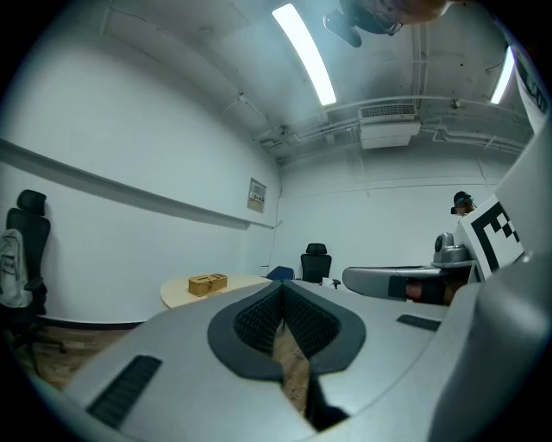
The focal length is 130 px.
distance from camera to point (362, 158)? 201.7 cm
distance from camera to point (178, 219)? 125.6 cm
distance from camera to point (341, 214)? 207.6 cm
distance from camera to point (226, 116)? 161.0 cm
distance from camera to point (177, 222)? 124.8 cm
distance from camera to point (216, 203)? 155.6 cm
